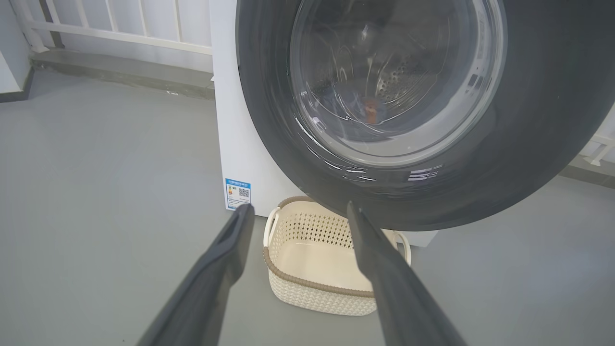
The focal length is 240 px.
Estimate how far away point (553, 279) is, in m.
0.608
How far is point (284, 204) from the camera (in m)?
0.528
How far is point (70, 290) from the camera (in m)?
0.424
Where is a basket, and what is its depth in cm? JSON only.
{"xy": [306, 269], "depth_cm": 54.7}
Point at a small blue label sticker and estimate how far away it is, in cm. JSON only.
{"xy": [238, 188], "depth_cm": 57.9}
